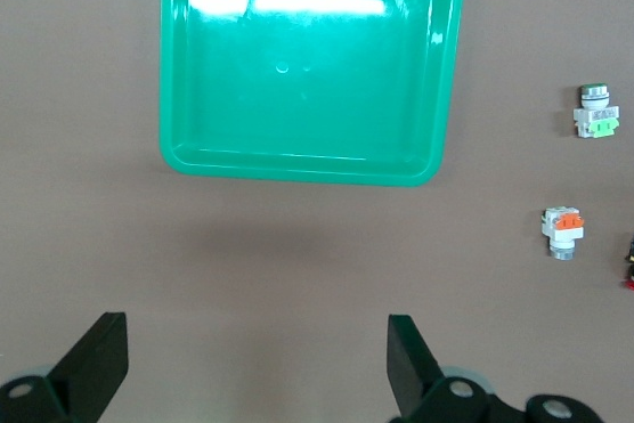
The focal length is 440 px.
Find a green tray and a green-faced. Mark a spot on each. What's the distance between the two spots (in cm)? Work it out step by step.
Green tray: at (306, 72), depth ≈ 52.3 cm
Green-faced: at (595, 111), depth ≈ 52.3 cm
Difference in the image plane ≈ 34.9 cm
Depth difference = 52.3 - 52.3 = 0.0 cm
Total distance = √(difference in the image plane² + depth difference²) = √(34.9² + 0.0²) = 34.9 cm
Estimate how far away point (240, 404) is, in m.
0.611
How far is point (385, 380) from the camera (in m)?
0.612
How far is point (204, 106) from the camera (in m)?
0.527
